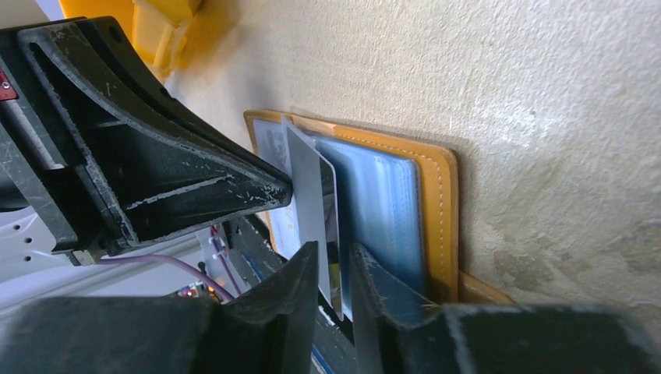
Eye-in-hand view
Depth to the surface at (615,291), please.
Its depth is about 7.1 cm.
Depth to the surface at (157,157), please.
Its depth is about 16.0 cm.
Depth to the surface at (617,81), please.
Its depth is about 5.9 cm.
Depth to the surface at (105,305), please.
Its depth is about 3.3 cm.
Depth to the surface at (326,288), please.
Its depth is about 17.2 cm.
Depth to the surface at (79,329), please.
Its depth is about 3.2 cm.
